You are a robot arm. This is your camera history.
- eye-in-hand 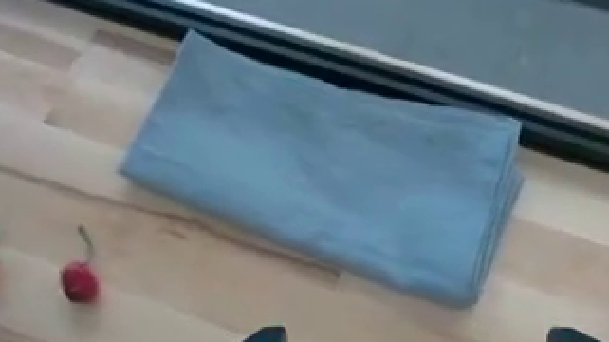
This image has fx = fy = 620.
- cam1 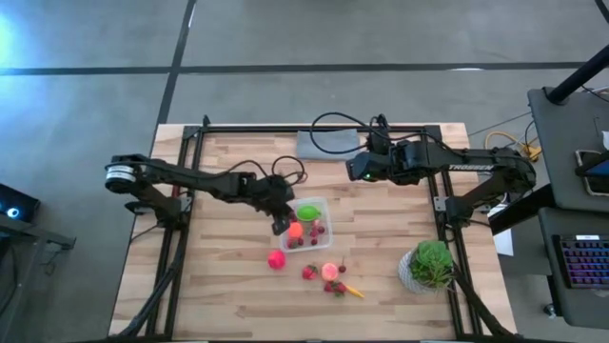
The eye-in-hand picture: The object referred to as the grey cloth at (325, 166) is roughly 24.3cm long.
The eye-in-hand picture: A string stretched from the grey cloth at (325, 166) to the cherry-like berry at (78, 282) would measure 16.5cm.
